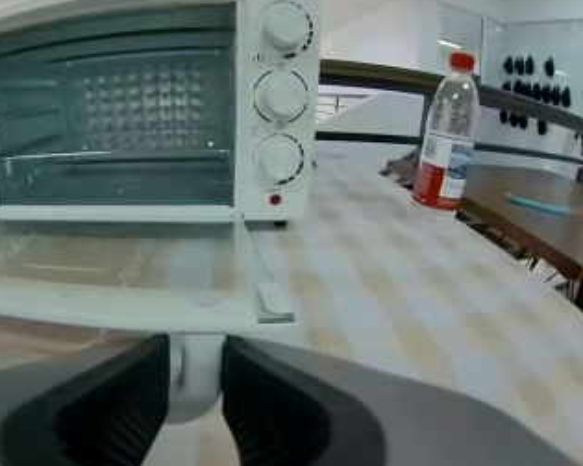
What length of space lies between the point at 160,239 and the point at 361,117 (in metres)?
2.51

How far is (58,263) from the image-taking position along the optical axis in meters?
0.21

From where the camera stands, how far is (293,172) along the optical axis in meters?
0.29

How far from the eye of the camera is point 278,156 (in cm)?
27.8

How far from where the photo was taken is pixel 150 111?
0.42m

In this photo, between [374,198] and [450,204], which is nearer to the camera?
[450,204]

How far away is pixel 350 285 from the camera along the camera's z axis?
26.4 centimetres

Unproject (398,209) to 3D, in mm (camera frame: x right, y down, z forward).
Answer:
(170, -34, 453)

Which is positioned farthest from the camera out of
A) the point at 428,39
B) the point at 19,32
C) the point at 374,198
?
the point at 428,39

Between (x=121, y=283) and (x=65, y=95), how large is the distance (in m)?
0.41

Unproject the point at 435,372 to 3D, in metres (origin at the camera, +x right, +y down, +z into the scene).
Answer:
(0.101, 0.093, 0.183)

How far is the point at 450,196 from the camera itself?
363mm

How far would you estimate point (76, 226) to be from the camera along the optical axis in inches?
10.83

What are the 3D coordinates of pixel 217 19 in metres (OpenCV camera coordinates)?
(-0.065, -0.227, 0.239)

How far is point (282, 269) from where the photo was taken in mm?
275

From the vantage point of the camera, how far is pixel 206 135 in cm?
46.8

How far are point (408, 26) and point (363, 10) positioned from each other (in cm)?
103.4

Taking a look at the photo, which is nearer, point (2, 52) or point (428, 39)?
point (2, 52)

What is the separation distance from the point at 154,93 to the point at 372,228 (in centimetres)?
41.6

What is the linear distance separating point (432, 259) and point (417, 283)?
0.06 m

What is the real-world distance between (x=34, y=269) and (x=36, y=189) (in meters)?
0.21

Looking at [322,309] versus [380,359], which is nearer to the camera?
[380,359]

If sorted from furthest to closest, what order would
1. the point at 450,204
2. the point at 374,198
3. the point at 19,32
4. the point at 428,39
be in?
the point at 428,39 → the point at 374,198 → the point at 450,204 → the point at 19,32
